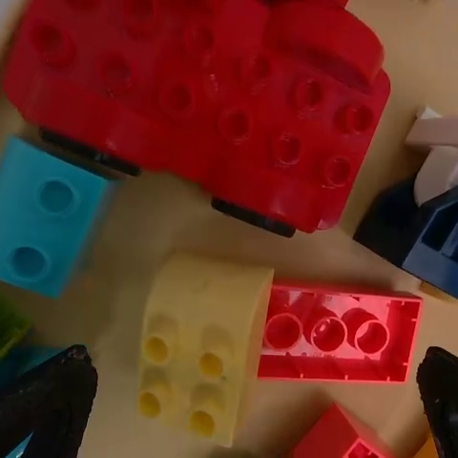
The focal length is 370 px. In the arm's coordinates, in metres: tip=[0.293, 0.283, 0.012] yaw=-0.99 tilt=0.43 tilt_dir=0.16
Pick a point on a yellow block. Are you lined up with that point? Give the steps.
Yellow block: at (197, 348)
Where the gripper would land: (251, 358)
Offset right in the image ≈ -0.015 m
Offset up in the image ≈ 0.003 m
Image right, in the arm's axes = (cos(yaw), sin(yaw)) = (cos(-0.99), sin(-0.99)) = (0.549, -0.836)
Image up, in the arm's axes = (-sin(yaw), cos(yaw)) = (0.836, 0.549)
Move = offset right · image right + offset up · image up = -0.015 · (0.549, -0.836) + 0.003 · (0.836, 0.549) = (-0.006, 0.014) m
Goal = tip + move = (0.293, 0.283) + (-0.006, 0.014) = (0.287, 0.297) m
Distance to move = √((-0.006)² + 0.014²) = 0.015 m
Lined up (within 0.02 m)? 0.015 < 0.02, so yes
